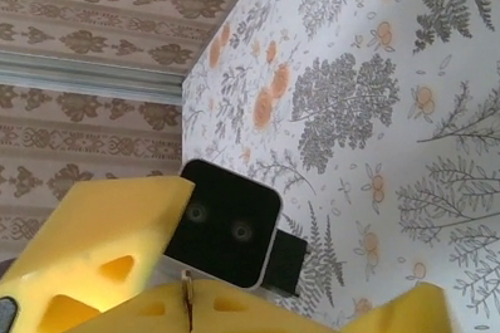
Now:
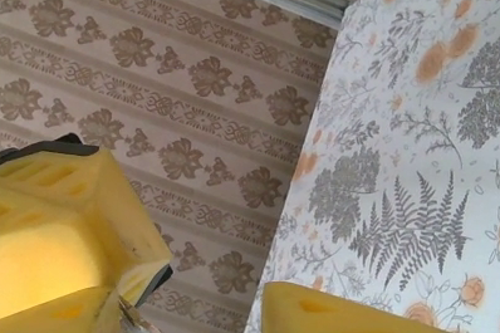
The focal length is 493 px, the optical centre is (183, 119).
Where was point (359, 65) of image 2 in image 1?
[207, 131]
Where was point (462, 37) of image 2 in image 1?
[279, 77]
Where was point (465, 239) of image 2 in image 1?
[341, 264]
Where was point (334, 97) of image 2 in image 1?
hidden
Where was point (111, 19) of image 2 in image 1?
out of view
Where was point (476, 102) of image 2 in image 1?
[308, 131]
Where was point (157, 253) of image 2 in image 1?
moved
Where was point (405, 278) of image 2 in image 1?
hidden
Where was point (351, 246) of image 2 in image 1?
hidden
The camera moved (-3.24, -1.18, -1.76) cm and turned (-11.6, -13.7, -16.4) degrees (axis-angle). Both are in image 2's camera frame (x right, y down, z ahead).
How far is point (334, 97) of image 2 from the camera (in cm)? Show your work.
In image 1: hidden, so can't triangulate
Depth ≈ 66.1 cm
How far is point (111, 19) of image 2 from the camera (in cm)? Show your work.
In image 1: out of view, so can't triangulate
Depth ≈ 79.4 cm
